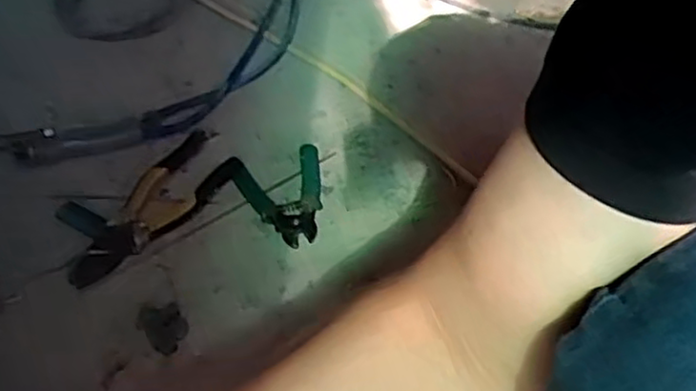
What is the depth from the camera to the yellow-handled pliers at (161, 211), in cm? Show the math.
Edges: (83, 287), (229, 158)
Real size across the view ≈ 18.9 cm
Size in the image = √((229 - 83)² + (287 - 158)²) = 195 px
Focal length ≈ 730 px
Depth = focal length · real size / size in the image = 730 · 18.9 / 195 = 70.8 cm
